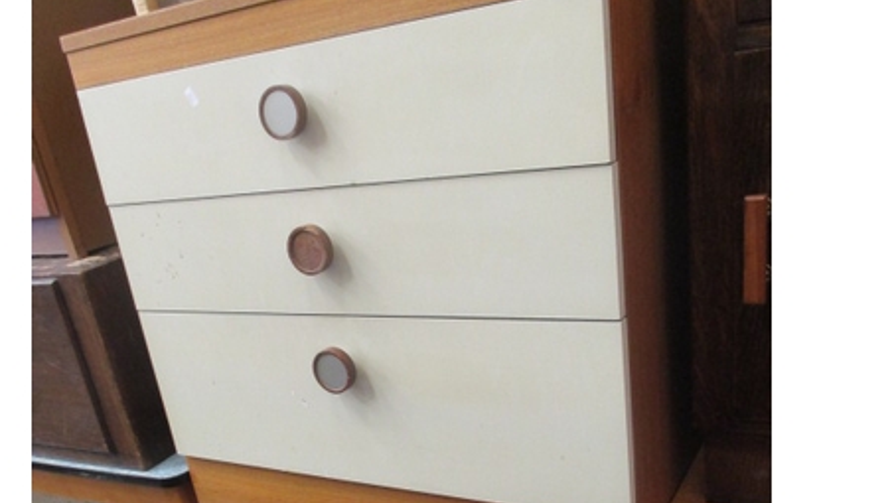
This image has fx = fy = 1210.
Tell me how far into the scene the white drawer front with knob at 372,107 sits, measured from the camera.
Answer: 1.71 metres
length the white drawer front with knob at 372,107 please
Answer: 0.72 metres
